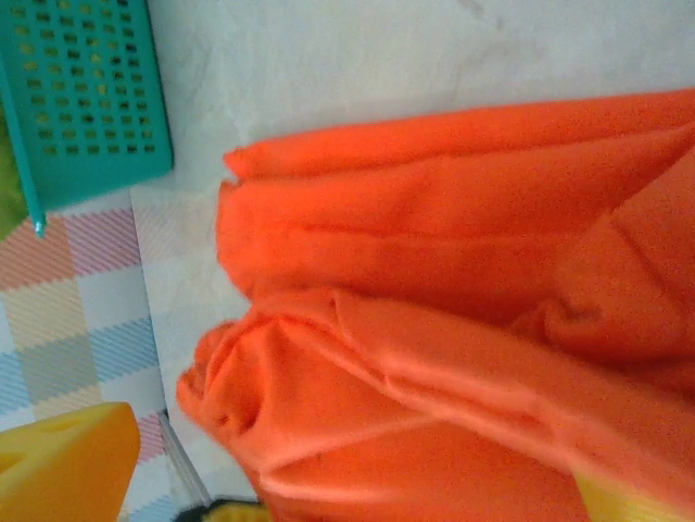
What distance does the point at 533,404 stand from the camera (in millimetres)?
93

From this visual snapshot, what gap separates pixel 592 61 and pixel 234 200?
0.16 meters

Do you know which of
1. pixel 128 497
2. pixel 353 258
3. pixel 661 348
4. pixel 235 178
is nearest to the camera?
pixel 661 348

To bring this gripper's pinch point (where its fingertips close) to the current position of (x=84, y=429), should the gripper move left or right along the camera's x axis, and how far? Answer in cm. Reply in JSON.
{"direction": "left", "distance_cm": 4.9}

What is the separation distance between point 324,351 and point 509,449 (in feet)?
0.22

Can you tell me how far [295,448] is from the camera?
160 millimetres

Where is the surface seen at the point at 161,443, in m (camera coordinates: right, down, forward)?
(-0.314, 0.313, 0.735)

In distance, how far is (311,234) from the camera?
0.557 ft

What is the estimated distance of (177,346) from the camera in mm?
489

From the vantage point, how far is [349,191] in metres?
0.15

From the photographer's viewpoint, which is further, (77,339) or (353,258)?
(77,339)

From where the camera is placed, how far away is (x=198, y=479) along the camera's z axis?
1.802 feet

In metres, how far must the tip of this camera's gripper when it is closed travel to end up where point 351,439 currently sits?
0.06

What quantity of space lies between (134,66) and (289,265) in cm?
23.8

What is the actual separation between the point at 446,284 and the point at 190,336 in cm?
35.6

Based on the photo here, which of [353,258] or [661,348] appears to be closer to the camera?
[661,348]

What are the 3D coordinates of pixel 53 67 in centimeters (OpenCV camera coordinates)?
(-18.7, -12.6, 27.4)

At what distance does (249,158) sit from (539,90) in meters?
0.14

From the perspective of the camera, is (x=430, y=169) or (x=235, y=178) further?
(x=235, y=178)

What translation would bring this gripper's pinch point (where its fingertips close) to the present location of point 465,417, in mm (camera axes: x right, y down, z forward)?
(30, 5, 17)

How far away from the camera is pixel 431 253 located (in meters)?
0.13

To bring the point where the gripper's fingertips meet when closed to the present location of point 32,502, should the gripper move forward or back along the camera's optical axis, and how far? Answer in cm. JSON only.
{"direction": "back", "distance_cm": 2.8}

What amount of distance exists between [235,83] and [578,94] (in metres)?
0.19

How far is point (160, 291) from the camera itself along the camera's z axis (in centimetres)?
50.8

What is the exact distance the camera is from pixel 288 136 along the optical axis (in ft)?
0.61

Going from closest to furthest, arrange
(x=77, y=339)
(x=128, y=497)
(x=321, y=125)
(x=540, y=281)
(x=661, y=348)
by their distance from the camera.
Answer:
(x=661, y=348)
(x=540, y=281)
(x=321, y=125)
(x=77, y=339)
(x=128, y=497)

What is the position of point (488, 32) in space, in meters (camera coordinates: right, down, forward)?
(0.038, -0.060, 0.110)
